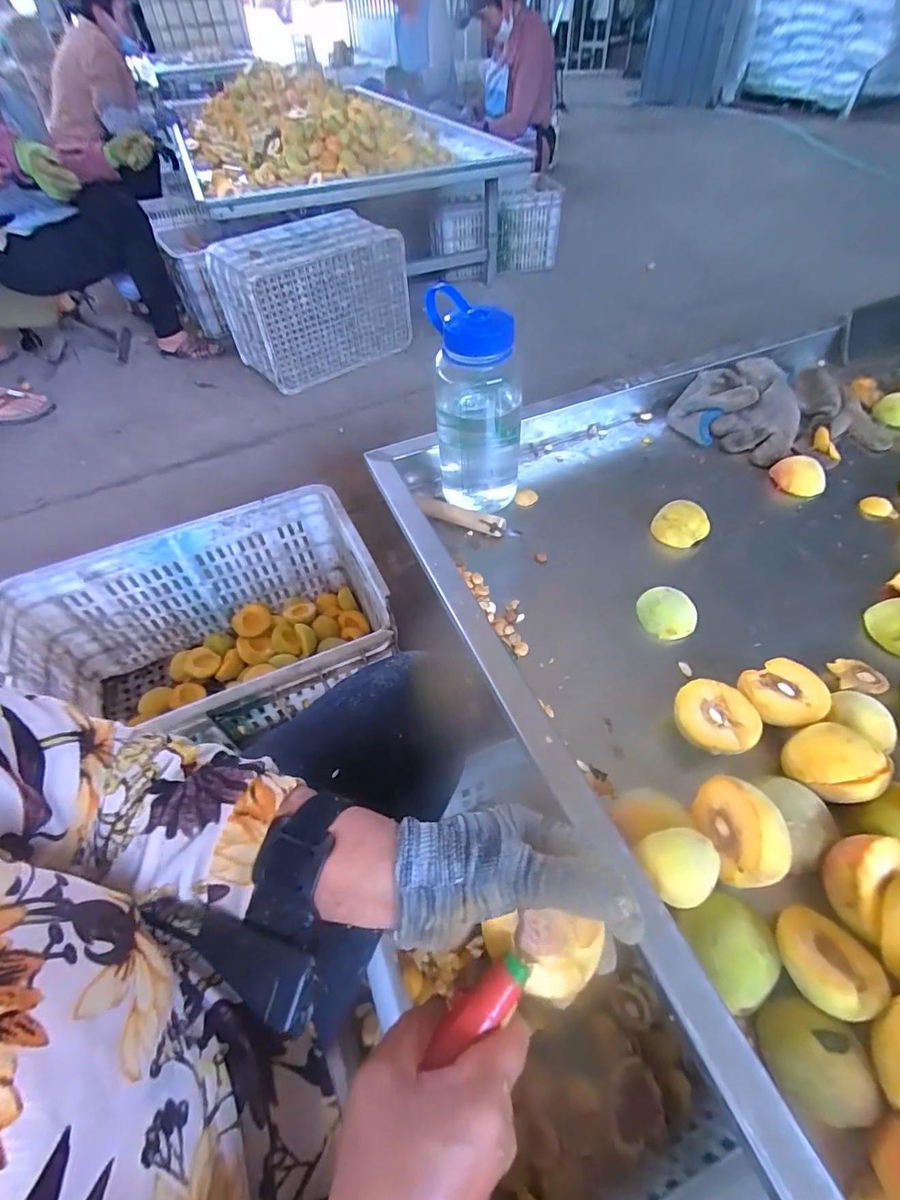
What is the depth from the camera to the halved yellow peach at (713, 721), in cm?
40.6
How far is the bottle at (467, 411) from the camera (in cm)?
53.7
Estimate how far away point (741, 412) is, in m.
0.629
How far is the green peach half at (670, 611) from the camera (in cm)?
48.7
